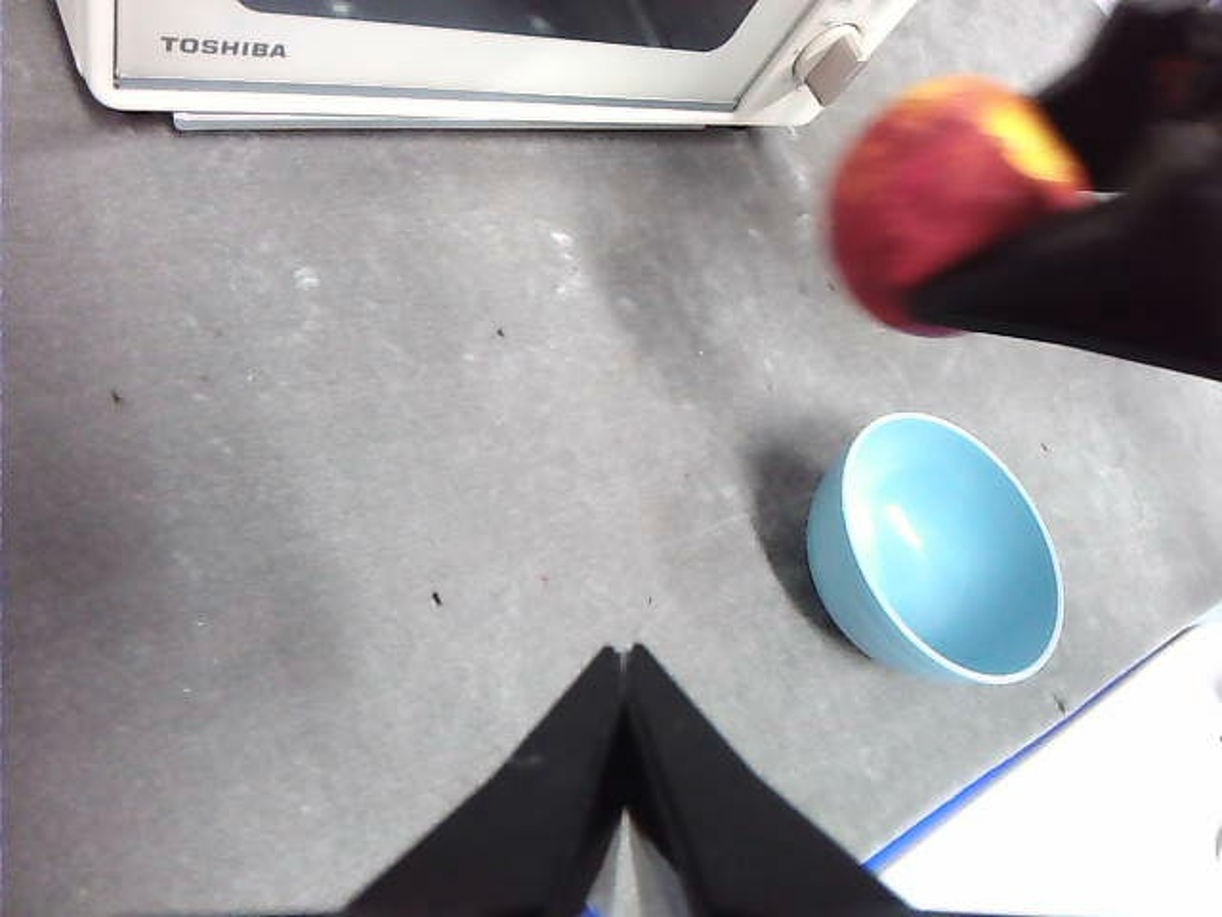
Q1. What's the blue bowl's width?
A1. 117 millimeters.

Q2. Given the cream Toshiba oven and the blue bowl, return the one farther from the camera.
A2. The blue bowl.

